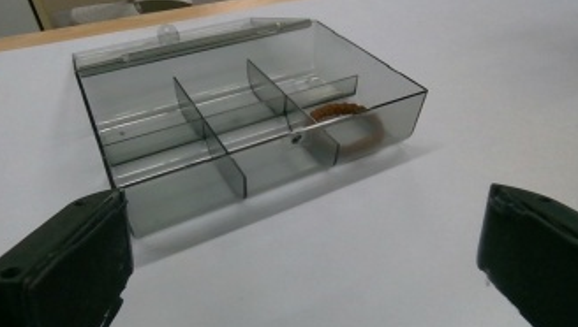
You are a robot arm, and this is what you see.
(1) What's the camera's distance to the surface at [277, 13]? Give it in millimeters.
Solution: 437
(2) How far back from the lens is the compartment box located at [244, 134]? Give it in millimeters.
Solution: 257
